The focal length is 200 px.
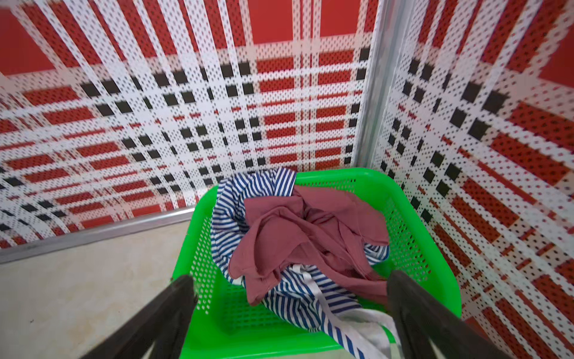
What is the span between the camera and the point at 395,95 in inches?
15.18

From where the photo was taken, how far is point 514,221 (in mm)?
233

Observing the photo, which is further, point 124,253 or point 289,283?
point 124,253

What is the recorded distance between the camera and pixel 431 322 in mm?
68

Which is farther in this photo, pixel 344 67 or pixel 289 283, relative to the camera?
pixel 344 67

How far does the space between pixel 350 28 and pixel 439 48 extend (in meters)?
0.14

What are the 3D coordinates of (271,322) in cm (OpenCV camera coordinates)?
(-2.8, 21.2, 30.9)

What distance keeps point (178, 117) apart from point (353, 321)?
42.2 cm

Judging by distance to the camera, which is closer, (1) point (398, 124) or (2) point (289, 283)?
(2) point (289, 283)

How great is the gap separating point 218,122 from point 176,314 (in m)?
0.37

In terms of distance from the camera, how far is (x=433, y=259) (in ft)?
0.90

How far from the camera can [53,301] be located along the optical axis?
35.7cm

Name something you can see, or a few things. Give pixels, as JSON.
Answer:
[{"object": "green mesh basket", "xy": [341, 176]}]

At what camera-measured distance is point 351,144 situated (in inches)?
19.79

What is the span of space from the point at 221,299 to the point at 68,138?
1.267 feet

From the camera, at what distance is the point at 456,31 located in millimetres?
254

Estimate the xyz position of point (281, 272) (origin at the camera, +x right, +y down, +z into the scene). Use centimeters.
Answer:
(-1.3, 14.9, 33.1)

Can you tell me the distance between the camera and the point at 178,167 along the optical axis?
1.508 ft
